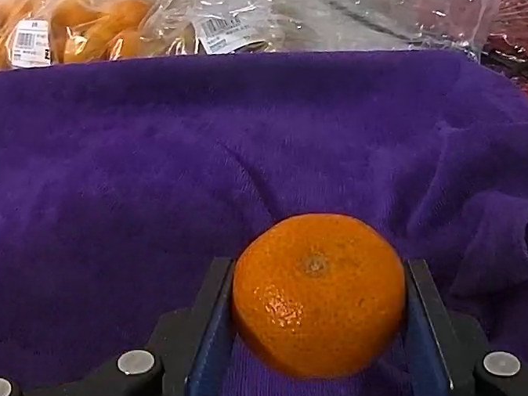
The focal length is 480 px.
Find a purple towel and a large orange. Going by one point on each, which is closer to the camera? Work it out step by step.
Purple towel: pixel (67, 205), depth ≈ 23.1 cm
Large orange: pixel (320, 282), depth ≈ 9.7 cm
Compare the depths: 9.7 < 23.1
Closer to the camera: large orange
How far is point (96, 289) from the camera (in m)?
0.196
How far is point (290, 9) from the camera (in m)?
0.280
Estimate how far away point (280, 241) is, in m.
0.106
